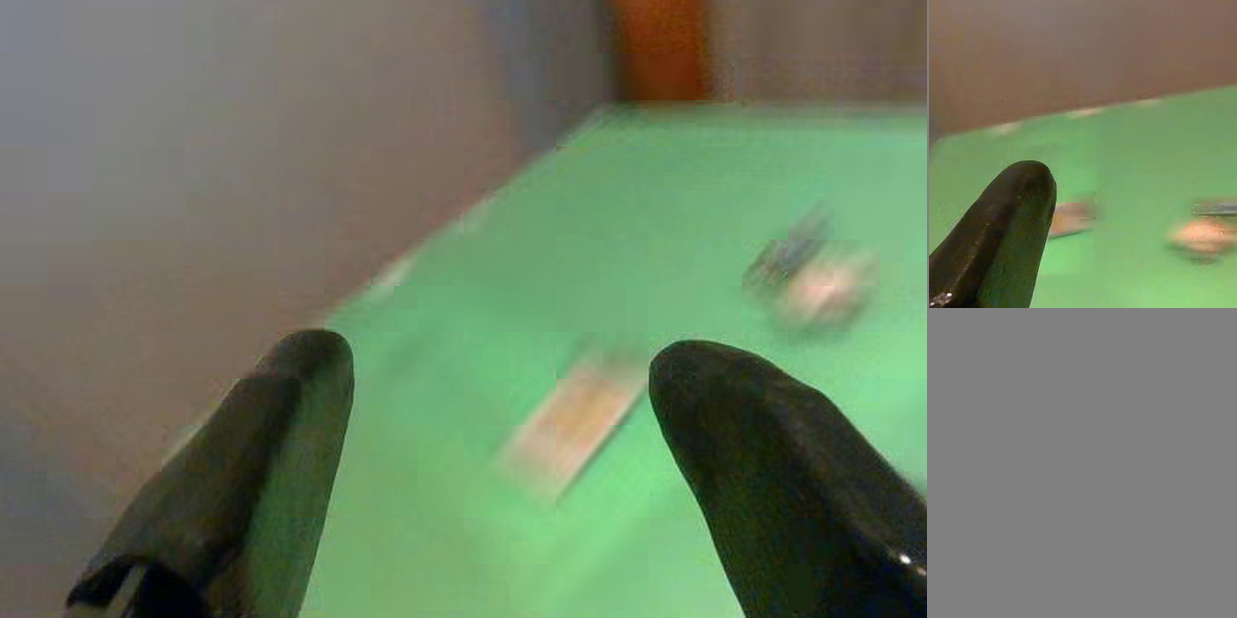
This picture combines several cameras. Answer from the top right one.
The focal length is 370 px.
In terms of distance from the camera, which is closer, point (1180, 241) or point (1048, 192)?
point (1048, 192)

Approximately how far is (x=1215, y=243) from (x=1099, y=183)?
0.18m

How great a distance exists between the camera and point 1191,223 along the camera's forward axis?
1.157 ft

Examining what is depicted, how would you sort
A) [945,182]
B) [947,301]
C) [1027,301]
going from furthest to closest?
[945,182]
[1027,301]
[947,301]

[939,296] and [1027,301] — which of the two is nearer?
[939,296]

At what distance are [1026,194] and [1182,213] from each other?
12.34 inches

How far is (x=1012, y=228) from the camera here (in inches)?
2.91

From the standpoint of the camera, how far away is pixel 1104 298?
0.952ft

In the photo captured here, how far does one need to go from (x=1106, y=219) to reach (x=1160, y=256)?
78 millimetres

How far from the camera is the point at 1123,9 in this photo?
2.959 feet

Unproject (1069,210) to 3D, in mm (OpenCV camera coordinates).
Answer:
(-13, 62, 403)

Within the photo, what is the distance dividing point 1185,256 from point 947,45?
853mm

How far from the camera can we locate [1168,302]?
0.28 m

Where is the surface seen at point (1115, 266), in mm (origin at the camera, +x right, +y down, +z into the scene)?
(29, 99, 319)

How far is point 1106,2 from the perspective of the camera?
2.941 ft

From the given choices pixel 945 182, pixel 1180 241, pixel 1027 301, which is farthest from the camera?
pixel 945 182

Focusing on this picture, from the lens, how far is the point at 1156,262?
0.31m

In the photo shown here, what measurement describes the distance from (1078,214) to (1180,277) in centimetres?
13.6

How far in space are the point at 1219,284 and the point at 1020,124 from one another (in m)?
0.48

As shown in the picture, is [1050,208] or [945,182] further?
[945,182]

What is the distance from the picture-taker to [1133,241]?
0.34 m

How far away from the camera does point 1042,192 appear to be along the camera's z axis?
96 mm

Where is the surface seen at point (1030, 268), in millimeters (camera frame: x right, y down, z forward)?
(-12, 26, 86)
